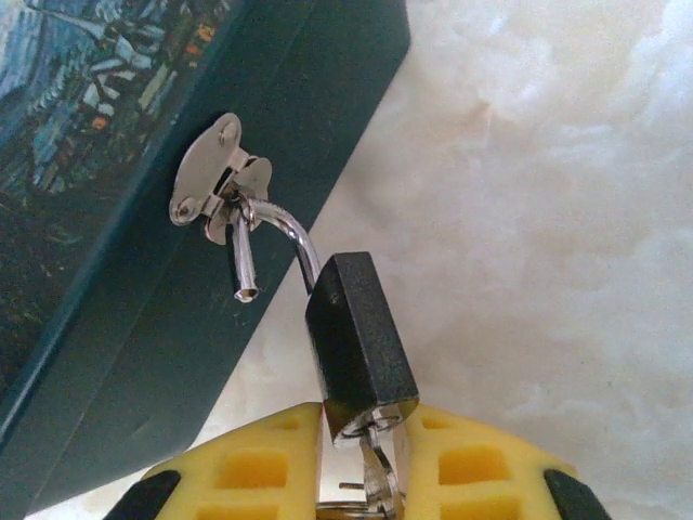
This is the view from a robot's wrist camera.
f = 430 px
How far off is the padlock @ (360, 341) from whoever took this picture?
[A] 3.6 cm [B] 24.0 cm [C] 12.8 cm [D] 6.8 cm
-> [D]
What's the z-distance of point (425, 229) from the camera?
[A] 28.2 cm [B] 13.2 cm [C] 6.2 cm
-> [B]
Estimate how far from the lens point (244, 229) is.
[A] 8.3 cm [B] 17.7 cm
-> [A]
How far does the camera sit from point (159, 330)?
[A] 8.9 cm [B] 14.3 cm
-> [A]
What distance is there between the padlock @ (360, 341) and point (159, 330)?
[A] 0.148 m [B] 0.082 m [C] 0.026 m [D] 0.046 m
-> [D]
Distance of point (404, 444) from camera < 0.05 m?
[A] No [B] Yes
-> [A]
